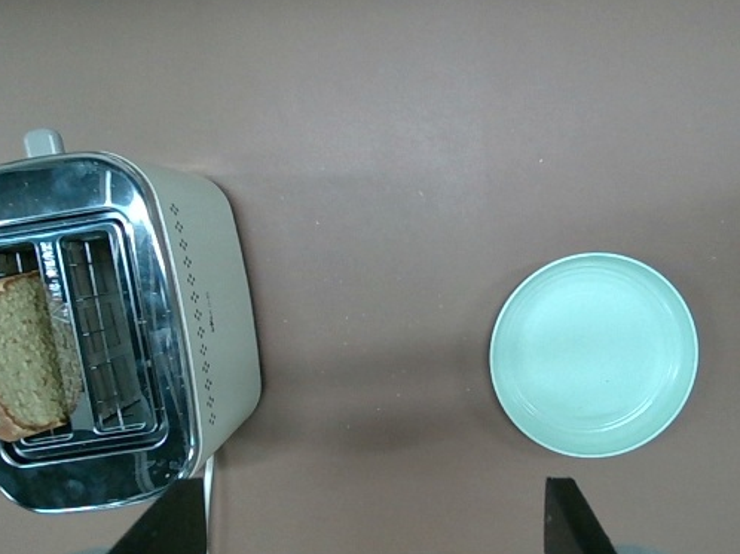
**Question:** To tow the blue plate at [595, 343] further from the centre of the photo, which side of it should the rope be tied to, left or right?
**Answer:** right

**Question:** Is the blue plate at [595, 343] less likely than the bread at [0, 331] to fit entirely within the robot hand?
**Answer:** yes

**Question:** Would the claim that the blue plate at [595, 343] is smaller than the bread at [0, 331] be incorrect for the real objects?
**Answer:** yes

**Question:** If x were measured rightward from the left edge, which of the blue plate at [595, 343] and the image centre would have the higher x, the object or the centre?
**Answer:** the object

